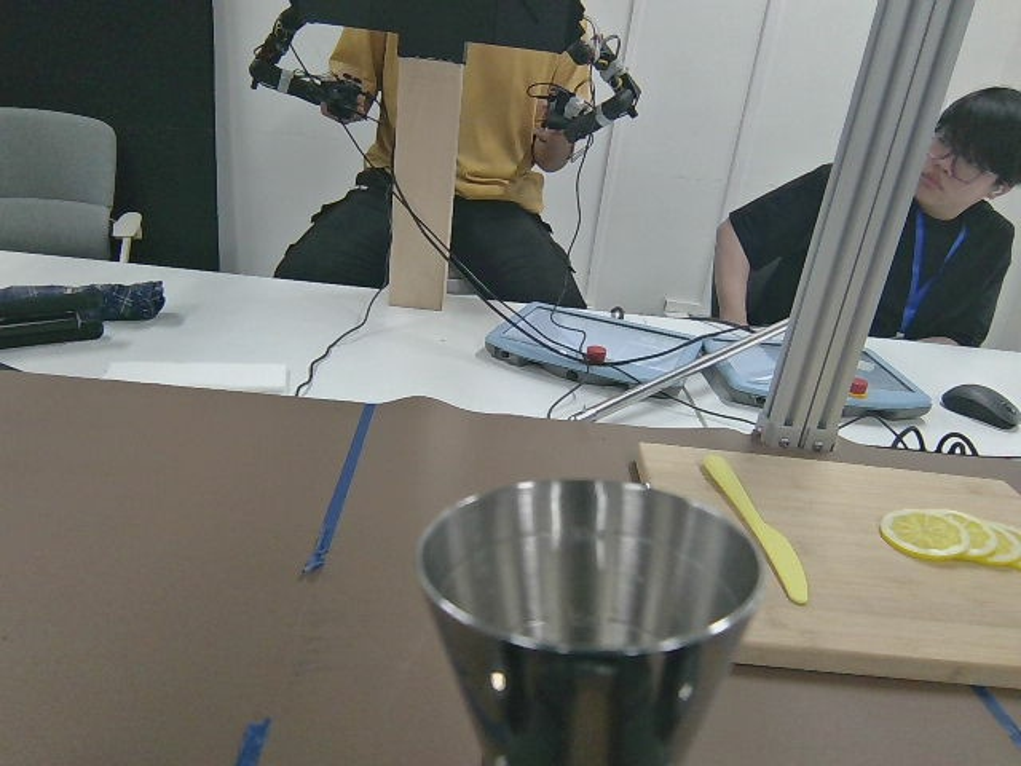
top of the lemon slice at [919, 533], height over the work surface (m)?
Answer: 0.028 m.
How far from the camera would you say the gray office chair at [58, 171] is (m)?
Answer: 2.106 m.
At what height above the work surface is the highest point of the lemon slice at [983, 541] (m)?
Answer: 0.028 m.
